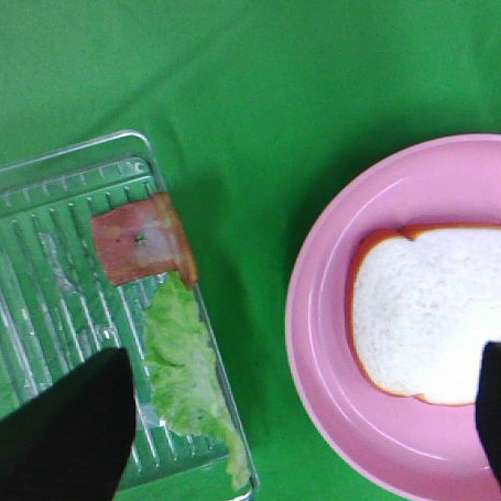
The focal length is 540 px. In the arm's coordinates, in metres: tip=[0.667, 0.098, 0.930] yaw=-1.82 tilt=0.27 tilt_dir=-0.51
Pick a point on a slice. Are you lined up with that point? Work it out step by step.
Slice: at (436, 292)
Where the gripper would land: (272, 259)
Offset right in the picture: about 0.090 m
Offset up in the picture: about -0.013 m
Picture right, in the arm's axes = (cos(yaw), sin(yaw)) = (cos(-1.82), sin(-1.82)) = (-0.247, -0.969)
Picture up, in the arm's axes = (-sin(yaw), cos(yaw)) = (0.969, -0.247)
Move = offset right * picture right + offset up * picture up = 0.090 * (-0.247, -0.969) + (-0.013) * (0.969, -0.247) = (-0.035, -0.084) m
Goal = tip + move = (0.667, 0.098) + (-0.035, -0.084) = (0.632, 0.014) m
Distance to move = sqrt((-0.035)^2 + (-0.084)^2) = 0.091 m
Lined up (within 0.02 m)? 0.091 >= 0.02, so no
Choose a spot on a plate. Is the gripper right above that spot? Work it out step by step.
Plate: at (420, 448)
Where the gripper would land: (272, 259)
Offset right in the picture: about 0.088 m
Offset up in the picture: about -0.109 m
Picture right, in the arm's axes = (cos(yaw), sin(yaw)) = (cos(-1.82), sin(-1.82)) = (-0.247, -0.969)
Picture up, in the arm's axes = (-sin(yaw), cos(yaw)) = (0.969, -0.247)
Move = offset right * picture right + offset up * picture up = 0.088 * (-0.247, -0.969) + (-0.109) * (0.969, -0.247) = (-0.127, -0.058) m
Goal = tip + move = (0.667, 0.098) + (-0.127, -0.058) = (0.540, 0.040) m
Distance to move = sqrt((-0.127)^2 + (-0.058)^2) = 0.140 m
Lined up (within 0.02 m)? 0.140 >= 0.02, so no
